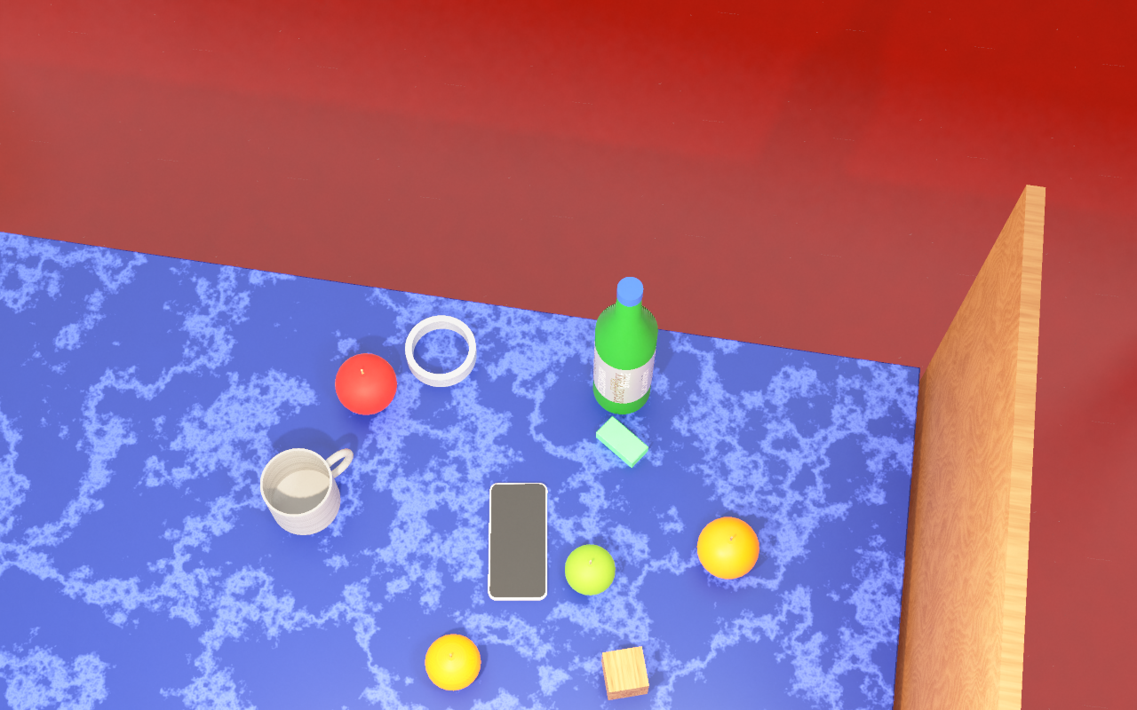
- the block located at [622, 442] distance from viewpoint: 6.6 feet
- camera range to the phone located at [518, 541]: 6.5 feet
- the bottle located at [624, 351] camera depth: 6.1 feet
